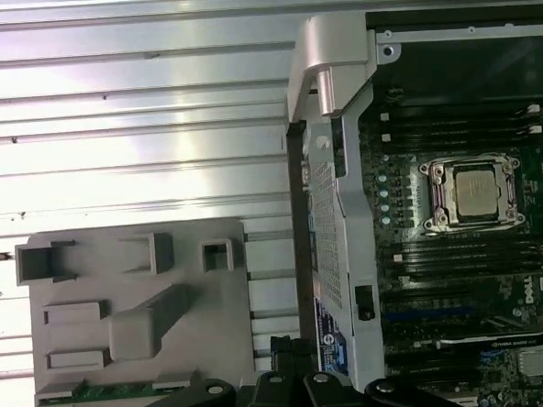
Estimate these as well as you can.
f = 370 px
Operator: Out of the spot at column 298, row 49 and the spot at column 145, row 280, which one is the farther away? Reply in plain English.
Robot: The more distant is the spot at column 145, row 280.
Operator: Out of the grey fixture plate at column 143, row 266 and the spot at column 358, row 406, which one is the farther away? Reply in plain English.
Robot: The more distant is the grey fixture plate at column 143, row 266.
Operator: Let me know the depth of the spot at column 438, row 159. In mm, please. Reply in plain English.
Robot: 362 mm from the camera.
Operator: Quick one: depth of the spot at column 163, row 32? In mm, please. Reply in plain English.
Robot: 383 mm from the camera.
